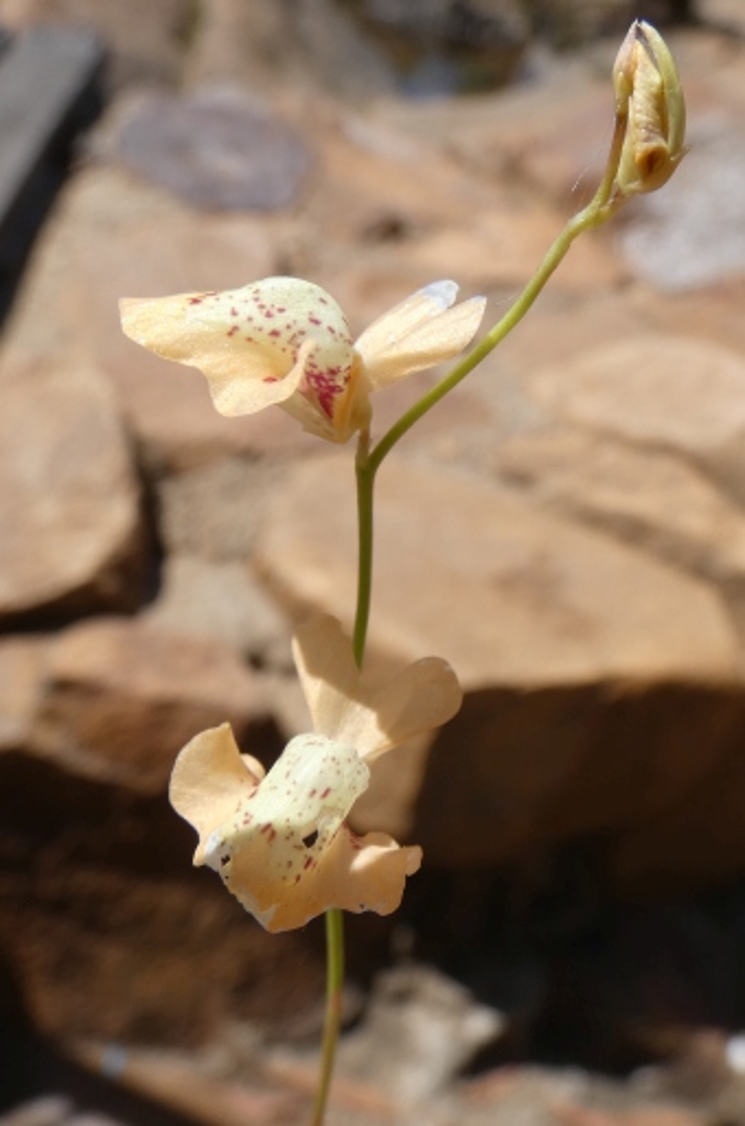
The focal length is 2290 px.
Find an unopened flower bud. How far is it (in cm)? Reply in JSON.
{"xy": [649, 110], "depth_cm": 10.6}
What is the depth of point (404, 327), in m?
0.115
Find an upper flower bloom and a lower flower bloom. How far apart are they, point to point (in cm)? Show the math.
Upper flower bloom: pixel (301, 345), depth ≈ 11.3 cm
Lower flower bloom: pixel (312, 789), depth ≈ 11.3 cm
Difference across the image ≈ 2.2 cm
Depth difference = 11.3 − 11.3 = 0.0 cm
Total distance = √(difference across the image² + depth difference²) = √(2.2² + 0.0²) = 2.2 cm
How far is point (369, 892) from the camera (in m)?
0.114
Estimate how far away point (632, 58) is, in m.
0.107
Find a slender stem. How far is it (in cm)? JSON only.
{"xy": [358, 660], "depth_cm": 12.0}
